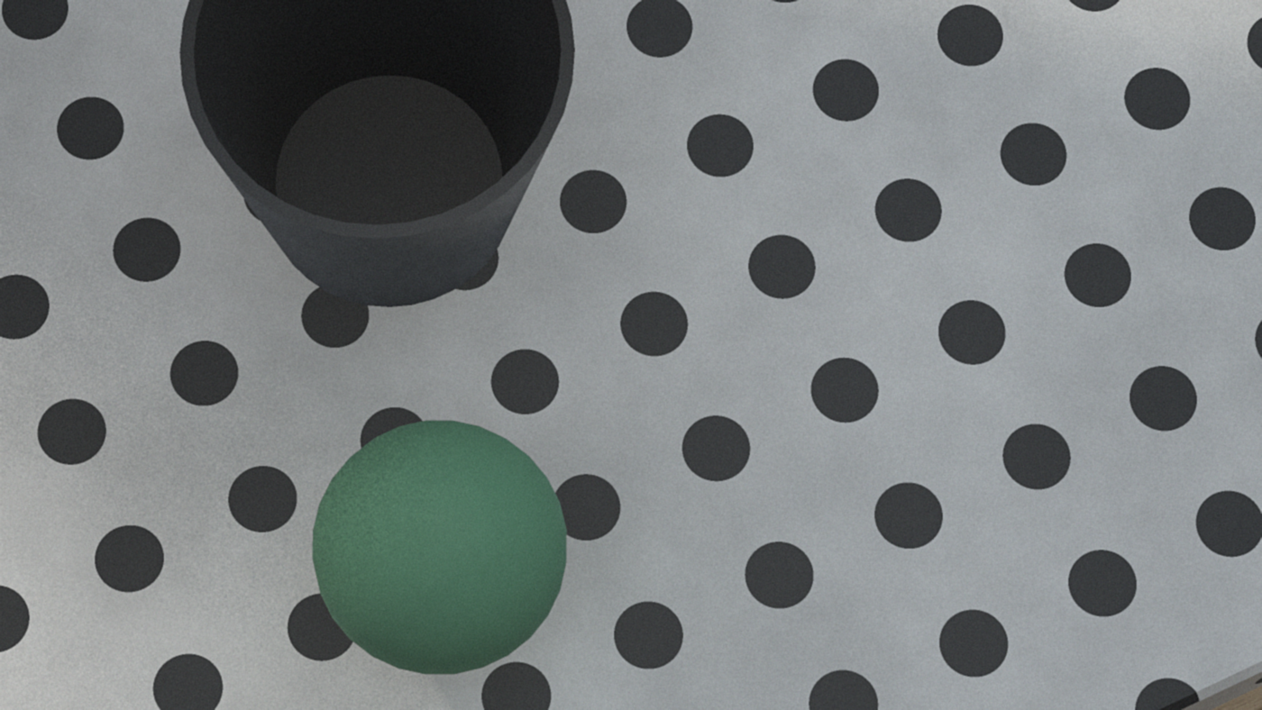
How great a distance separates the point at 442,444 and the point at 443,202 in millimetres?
86

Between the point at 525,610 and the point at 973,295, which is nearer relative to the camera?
the point at 525,610

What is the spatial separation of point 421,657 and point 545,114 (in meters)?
0.122

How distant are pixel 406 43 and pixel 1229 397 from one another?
0.210 meters

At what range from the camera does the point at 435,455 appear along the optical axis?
873mm

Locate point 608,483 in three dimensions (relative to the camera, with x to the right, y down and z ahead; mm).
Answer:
(-5, 30, 927)

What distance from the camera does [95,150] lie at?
94.7 cm

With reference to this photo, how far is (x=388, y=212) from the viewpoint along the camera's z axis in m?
0.940

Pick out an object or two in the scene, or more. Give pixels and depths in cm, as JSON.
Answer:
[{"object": "cup", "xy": [379, 128], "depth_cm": 94.6}]

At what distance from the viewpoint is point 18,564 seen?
0.918 meters

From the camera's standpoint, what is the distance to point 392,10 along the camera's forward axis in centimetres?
92.2

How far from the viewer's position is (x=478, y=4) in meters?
0.906

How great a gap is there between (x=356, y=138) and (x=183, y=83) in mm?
94

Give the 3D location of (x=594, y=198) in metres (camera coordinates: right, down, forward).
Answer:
(-0.009, -0.037, 0.947)

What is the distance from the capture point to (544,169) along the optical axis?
0.949 meters

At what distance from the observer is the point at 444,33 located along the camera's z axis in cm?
92.6

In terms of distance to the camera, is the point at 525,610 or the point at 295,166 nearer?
the point at 525,610
